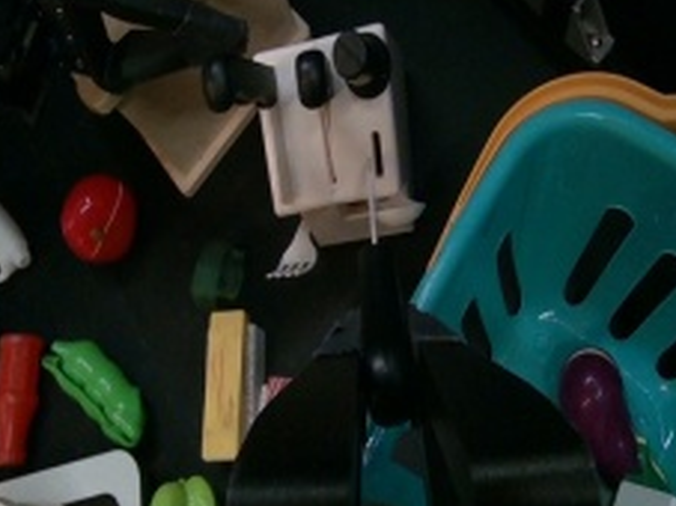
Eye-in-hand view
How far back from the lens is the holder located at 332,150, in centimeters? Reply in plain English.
Seen from the camera, the holder located at 332,150 lies at a depth of 23.9 cm.

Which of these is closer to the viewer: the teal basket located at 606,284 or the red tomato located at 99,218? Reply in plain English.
Of the teal basket located at 606,284 and the red tomato located at 99,218, the camera is closer to the teal basket.

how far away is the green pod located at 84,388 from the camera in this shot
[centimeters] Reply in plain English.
In camera coordinates, the green pod located at 84,388 has a depth of 33.7 cm.

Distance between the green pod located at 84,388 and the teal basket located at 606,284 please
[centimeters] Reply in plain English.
As the crow flies, the green pod located at 84,388 to the teal basket located at 606,284 is 35.7 cm.

